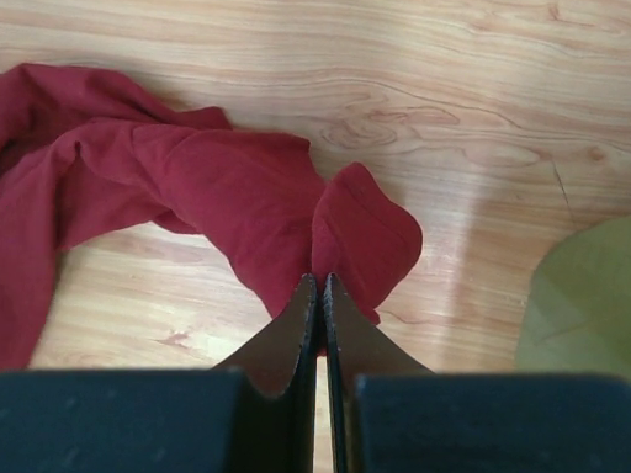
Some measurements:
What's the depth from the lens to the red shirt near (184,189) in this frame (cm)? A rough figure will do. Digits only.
24

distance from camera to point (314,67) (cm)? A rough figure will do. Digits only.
29

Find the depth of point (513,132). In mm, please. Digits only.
274

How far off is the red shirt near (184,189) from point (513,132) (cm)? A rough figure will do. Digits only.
19

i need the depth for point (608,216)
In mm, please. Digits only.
274

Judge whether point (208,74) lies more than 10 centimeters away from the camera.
Yes

